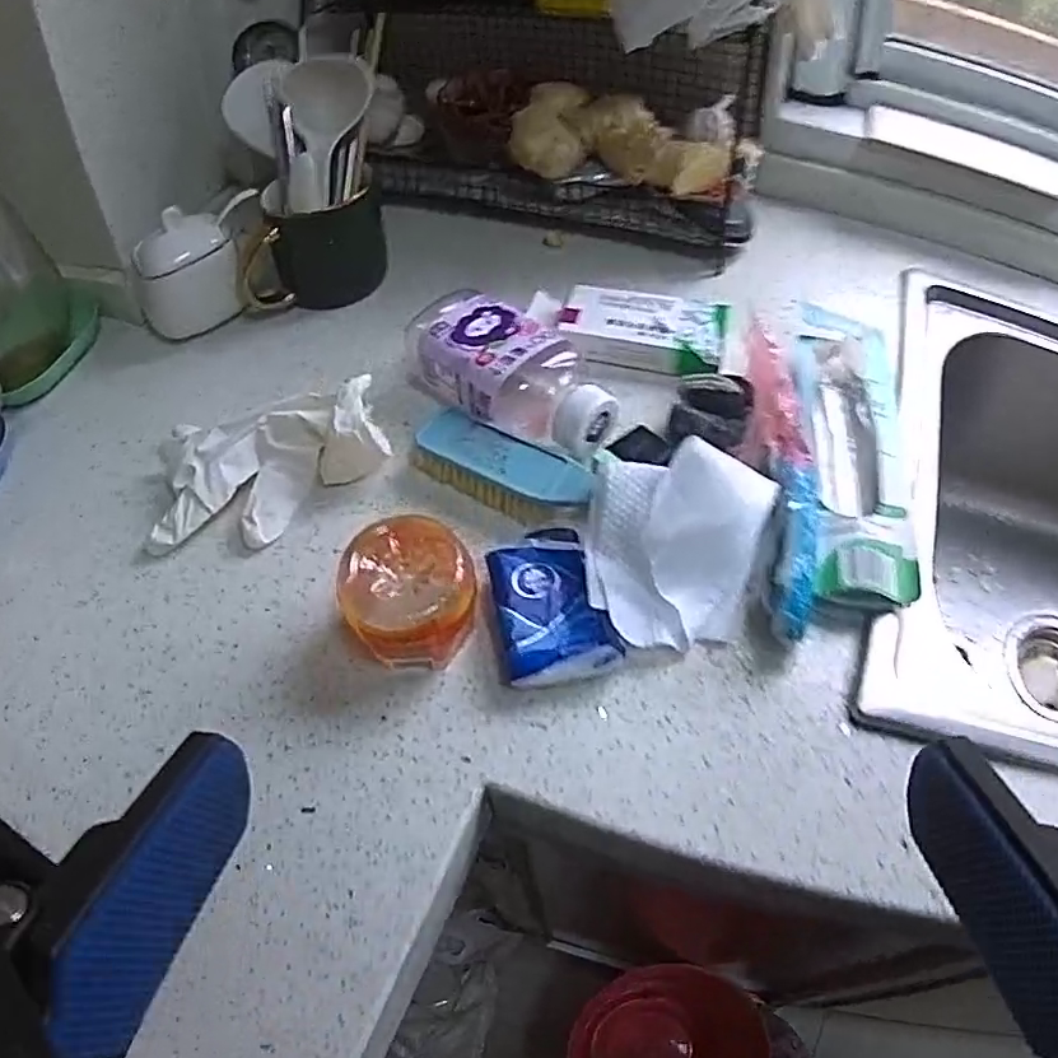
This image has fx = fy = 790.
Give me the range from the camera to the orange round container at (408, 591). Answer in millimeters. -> 345 millimeters
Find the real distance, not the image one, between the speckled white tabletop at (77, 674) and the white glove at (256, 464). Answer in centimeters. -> 16.5 centimeters
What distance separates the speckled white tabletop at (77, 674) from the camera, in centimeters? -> 36.8 centimeters
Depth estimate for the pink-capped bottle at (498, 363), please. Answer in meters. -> 0.444 meters
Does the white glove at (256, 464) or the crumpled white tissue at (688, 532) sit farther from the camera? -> the white glove
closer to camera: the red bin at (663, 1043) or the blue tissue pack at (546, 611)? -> the blue tissue pack
